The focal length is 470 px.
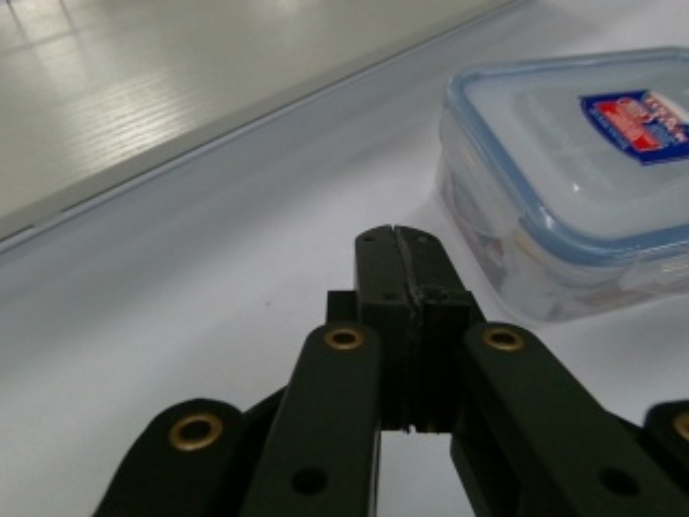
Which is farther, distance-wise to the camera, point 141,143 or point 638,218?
point 141,143

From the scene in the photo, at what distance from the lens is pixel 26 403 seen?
14.2 cm

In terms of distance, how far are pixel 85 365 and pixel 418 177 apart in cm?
14.9

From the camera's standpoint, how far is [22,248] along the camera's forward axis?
0.574ft

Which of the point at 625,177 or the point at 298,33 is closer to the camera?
the point at 625,177

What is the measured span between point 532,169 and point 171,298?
0.128 meters

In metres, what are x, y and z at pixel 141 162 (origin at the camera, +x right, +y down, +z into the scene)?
(-0.084, -0.040, 0.193)

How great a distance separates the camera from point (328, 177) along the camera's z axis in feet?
0.681

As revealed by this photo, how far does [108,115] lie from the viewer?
209 mm

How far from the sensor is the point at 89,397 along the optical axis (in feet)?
0.474

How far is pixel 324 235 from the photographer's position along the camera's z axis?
0.616 feet

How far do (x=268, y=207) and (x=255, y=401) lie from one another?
0.082 meters

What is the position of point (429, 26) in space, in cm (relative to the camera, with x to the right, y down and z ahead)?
(5.0, -13.5, 27.2)

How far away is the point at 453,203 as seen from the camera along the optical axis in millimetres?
190

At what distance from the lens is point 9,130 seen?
0.200m

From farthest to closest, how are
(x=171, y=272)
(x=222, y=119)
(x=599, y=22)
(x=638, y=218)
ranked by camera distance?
1. (x=599, y=22)
2. (x=222, y=119)
3. (x=171, y=272)
4. (x=638, y=218)

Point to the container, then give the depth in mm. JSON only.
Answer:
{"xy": [634, 171], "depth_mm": 139}

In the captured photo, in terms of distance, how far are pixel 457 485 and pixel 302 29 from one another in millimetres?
243
